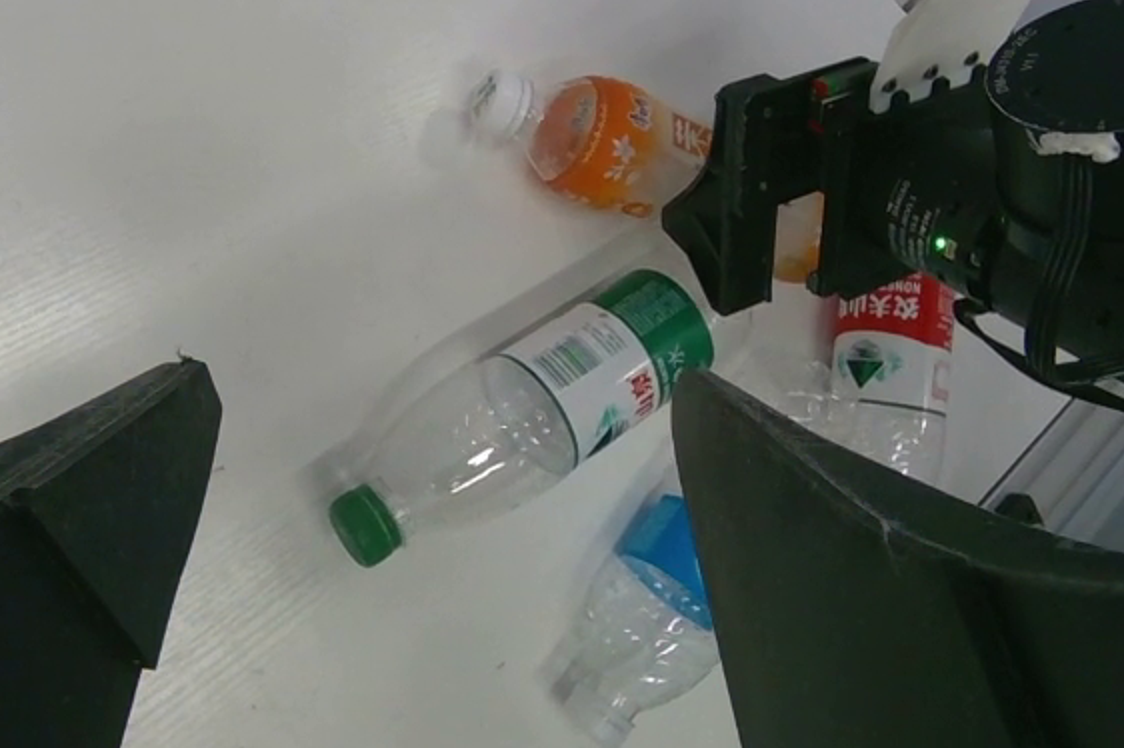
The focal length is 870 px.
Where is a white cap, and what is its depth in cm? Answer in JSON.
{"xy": [501, 105], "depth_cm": 44.3}
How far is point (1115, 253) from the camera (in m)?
0.242
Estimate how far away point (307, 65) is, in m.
0.401
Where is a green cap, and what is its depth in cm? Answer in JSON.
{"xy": [365, 525], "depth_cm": 36.8}
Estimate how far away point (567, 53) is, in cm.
46.3
